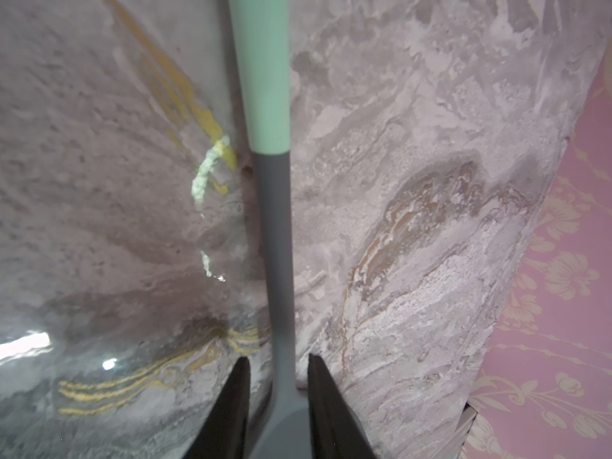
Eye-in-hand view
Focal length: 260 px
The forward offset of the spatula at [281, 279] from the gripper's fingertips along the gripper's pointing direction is 1.7 cm.
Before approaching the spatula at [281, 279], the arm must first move 0.1 cm right and 2.7 cm up.
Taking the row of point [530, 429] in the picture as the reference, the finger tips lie above it.
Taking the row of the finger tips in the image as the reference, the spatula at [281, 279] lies above it.
